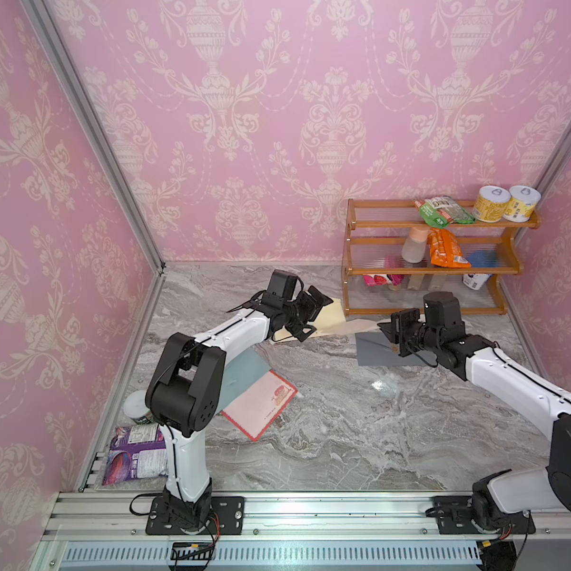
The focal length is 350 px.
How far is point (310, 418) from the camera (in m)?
0.892
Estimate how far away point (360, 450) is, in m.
0.839
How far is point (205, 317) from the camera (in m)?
1.090
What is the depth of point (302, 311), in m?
0.846
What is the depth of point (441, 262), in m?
0.985
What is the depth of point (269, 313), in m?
0.708
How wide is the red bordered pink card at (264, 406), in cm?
11.1
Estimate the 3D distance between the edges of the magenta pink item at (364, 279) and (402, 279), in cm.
11.7
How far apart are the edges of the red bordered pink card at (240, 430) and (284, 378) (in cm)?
16.8
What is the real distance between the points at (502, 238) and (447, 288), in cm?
21.7
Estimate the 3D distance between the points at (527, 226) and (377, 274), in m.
0.413
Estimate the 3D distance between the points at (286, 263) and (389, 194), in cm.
42.2
